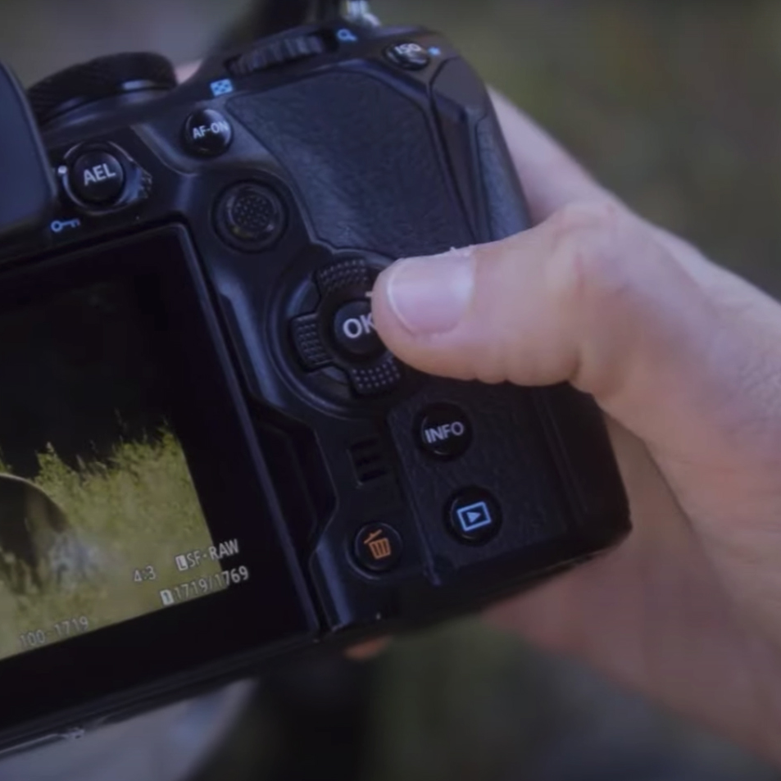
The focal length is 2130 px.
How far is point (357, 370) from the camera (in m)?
0.276
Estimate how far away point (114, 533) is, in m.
0.273
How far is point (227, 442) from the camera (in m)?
0.275
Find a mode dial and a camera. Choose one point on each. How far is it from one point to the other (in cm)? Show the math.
Mode dial: at (100, 82), depth ≈ 28.3 cm
Camera: at (34, 406), depth ≈ 27.3 cm
Offset across the image ≈ 4.4 cm
Depth offset = 28.3 - 27.3 = 1.0 cm
Total distance = √(offset across the image² + depth offset²) = √(4.4² + 1.0²) = 4.5 cm
